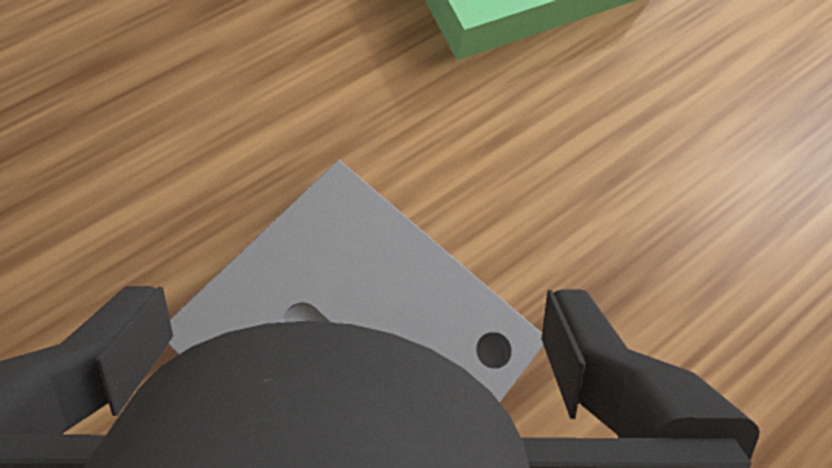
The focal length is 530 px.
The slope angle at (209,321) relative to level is 0°.
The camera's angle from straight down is 18°.
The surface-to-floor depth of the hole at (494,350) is 10 mm.
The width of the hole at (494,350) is 14 mm.
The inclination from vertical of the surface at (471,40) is 0°.
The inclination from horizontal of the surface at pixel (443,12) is 90°.
